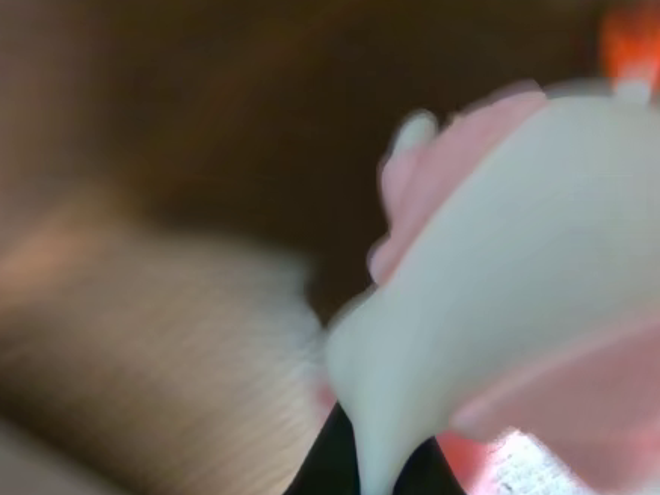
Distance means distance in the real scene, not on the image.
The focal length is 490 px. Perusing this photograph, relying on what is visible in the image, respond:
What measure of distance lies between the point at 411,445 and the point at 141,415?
0.350 feet

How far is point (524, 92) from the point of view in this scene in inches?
4.27

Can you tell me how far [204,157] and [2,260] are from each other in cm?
6.2

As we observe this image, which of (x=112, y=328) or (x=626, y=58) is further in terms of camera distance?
(x=112, y=328)

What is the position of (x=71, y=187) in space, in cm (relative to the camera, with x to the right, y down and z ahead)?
(-6.3, -1.5, 12.6)

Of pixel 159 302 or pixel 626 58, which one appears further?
pixel 159 302

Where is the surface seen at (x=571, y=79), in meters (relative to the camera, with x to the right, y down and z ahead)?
(0.055, -0.038, 0.107)

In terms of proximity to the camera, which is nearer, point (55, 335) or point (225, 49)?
point (225, 49)

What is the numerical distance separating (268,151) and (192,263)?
1.41 inches

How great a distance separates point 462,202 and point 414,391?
0.043 meters

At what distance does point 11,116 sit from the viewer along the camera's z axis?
12.2cm

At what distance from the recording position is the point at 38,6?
113 millimetres

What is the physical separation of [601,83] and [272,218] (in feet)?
0.275

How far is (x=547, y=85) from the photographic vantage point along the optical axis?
0.108 meters

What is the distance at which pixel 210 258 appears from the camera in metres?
0.130

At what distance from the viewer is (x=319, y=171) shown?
0.392 ft

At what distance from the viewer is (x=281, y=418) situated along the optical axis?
0.475 ft

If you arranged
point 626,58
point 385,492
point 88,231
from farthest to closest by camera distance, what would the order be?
point 88,231 > point 626,58 > point 385,492

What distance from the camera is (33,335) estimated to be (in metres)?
0.142

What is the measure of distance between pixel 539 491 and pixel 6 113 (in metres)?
0.177

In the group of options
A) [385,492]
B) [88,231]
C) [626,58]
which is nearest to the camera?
[385,492]

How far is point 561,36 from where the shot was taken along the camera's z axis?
0.104 metres

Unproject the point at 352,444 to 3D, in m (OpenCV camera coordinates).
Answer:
(0.003, 0.028, 0.070)
